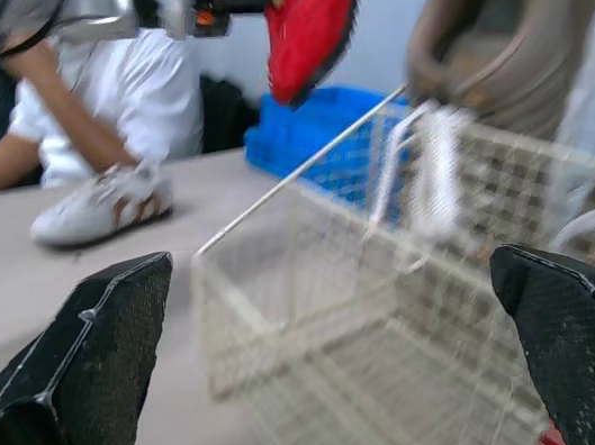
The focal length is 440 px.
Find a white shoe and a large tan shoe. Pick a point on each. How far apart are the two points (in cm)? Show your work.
White shoe: at (125, 198), depth ~ 48.1 cm
Large tan shoe: at (497, 41), depth ~ 21.7 cm
Difference in the image plane ~ 29.7 cm
Depth difference = 48.1 - 21.7 = 26.4 cm
Total distance = sqrt(difference in the image plane**2 + depth difference**2) = sqrt(29.7**2 + 26.4**2) = 39.7 cm
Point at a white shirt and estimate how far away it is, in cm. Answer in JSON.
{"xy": [137, 84], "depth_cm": 81.5}
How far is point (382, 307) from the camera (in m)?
0.366
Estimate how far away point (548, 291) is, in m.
0.079
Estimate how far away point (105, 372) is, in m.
0.067
